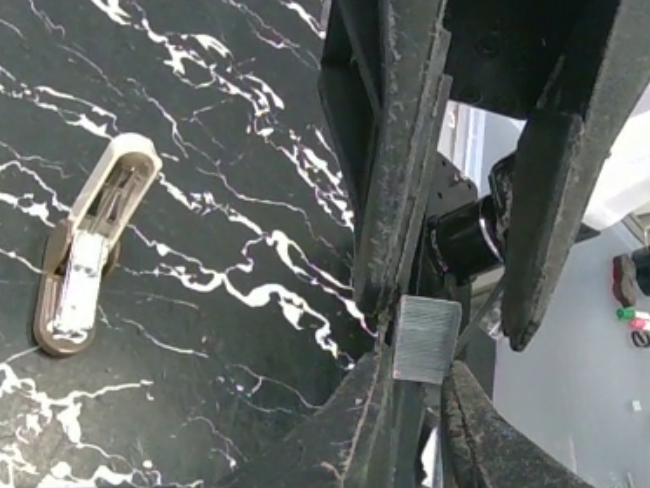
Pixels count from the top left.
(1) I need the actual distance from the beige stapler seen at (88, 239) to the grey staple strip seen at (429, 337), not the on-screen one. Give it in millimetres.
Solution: About 258 millimetres, straight-line.
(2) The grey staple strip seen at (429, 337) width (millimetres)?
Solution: Probably around 13 millimetres.
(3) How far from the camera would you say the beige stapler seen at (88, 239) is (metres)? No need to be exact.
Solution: The depth is 0.34 metres.
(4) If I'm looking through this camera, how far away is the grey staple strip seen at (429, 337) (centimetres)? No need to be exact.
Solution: Estimated at 14 centimetres.
